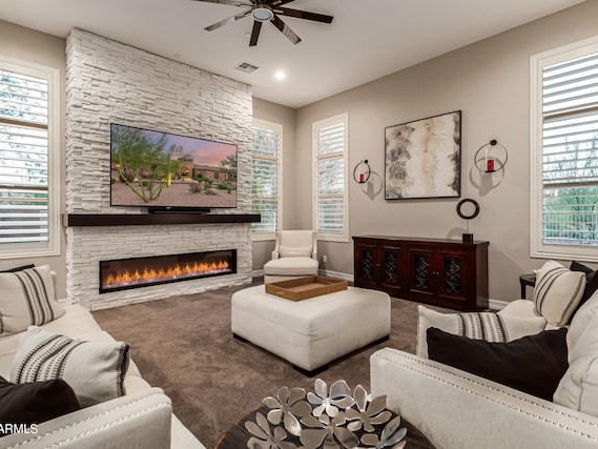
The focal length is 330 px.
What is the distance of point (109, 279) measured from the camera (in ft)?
13.1

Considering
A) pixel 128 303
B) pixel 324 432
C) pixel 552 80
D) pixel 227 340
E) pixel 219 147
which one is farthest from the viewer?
pixel 219 147

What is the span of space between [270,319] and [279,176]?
392 cm

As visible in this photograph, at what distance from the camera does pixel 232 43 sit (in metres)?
3.99

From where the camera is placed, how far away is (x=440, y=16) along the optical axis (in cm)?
342

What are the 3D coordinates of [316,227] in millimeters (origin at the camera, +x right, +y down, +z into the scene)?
(322, 59, 5932)

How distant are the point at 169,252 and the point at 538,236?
14.3ft

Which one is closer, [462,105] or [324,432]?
[324,432]

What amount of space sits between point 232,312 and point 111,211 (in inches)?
87.2

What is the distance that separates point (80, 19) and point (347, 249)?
4482 millimetres

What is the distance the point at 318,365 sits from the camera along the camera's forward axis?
2230 mm

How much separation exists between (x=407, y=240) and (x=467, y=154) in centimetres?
127

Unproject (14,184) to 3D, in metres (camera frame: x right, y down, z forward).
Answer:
(-3.04, -0.43, 3.54)

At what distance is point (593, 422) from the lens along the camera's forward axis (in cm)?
72

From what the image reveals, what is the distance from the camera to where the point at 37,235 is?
3706 mm

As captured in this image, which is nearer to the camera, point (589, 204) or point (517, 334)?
point (517, 334)

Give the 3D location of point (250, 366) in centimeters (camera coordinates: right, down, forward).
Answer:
(-34, 100, 233)

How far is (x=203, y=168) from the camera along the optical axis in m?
4.71

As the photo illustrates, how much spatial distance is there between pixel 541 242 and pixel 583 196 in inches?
22.6

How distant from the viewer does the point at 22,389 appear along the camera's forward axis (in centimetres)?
74

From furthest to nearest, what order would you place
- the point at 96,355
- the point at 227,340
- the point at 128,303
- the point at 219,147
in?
the point at 219,147 → the point at 128,303 → the point at 227,340 → the point at 96,355

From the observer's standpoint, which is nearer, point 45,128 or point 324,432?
point 324,432

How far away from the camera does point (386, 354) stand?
1165mm
